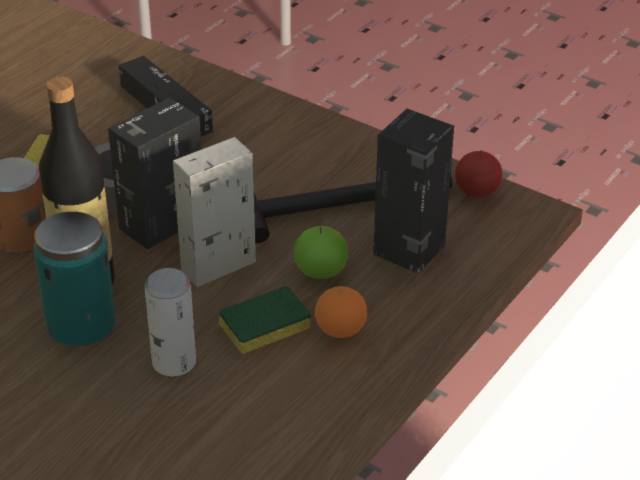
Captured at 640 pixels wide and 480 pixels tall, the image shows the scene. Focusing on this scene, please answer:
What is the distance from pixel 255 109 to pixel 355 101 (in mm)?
1560

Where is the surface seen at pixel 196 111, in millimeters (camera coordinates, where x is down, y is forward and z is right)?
(-188, 2080, -181)

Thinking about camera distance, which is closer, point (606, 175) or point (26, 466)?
point (26, 466)

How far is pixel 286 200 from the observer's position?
6.367 feet

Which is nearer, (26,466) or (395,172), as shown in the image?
(26,466)

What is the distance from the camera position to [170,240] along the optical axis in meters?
1.912

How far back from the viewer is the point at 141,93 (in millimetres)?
2149

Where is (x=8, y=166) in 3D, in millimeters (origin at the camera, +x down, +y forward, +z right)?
(-96, 1855, -407)

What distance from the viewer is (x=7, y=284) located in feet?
6.042

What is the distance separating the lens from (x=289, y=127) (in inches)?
83.40

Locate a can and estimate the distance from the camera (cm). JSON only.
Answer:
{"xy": [170, 322], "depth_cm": 165.0}

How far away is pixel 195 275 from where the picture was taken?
182.8 cm

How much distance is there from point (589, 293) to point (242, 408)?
607mm

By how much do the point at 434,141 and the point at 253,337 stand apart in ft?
1.077

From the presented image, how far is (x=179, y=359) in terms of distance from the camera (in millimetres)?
1691

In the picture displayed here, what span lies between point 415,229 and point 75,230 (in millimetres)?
433

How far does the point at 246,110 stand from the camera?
2153 mm

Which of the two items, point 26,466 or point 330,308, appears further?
point 330,308
